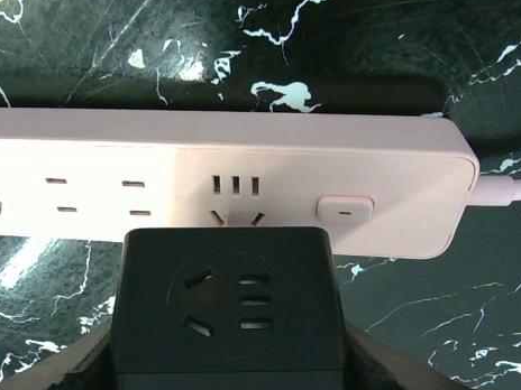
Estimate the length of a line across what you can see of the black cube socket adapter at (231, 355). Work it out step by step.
Real size ≈ 5.4 cm
Endpoints: (112, 355), (344, 355)
Size in pixels = 344 - 112 = 232 px
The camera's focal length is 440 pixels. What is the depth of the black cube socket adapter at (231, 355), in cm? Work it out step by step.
Depth = focal length · real size / size in pixels = 440 · 5.4 / 232 = 10.2 cm
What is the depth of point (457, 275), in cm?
19.5
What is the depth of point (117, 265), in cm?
21.7
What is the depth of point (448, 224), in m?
0.146
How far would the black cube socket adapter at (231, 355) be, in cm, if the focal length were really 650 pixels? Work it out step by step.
Depth = focal length · real size / size in pixels = 650 · 5.4 / 232 = 15.1 cm
